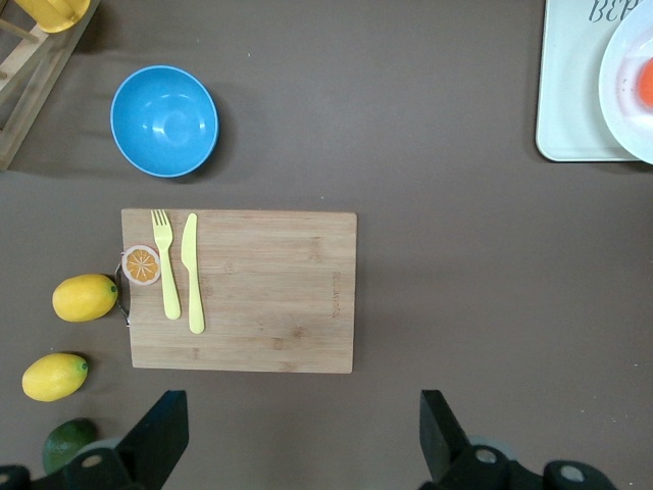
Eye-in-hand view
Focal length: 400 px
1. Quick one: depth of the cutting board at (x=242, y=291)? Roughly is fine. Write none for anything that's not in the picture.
57 centimeters
